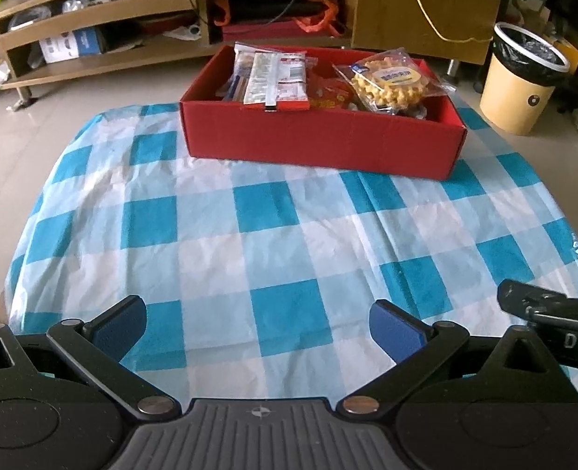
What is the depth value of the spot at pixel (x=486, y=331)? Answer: 25.6 cm
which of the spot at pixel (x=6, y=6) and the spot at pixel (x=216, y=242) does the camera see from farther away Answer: the spot at pixel (x=6, y=6)
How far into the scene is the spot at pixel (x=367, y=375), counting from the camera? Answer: 23.7 cm
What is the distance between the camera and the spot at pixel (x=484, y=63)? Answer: 83.9 cm
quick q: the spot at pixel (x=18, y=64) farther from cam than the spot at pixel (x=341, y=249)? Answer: yep
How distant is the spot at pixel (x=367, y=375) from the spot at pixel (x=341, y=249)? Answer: 10.9 cm
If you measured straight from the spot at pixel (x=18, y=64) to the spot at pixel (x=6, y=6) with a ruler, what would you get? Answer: 22.3 cm
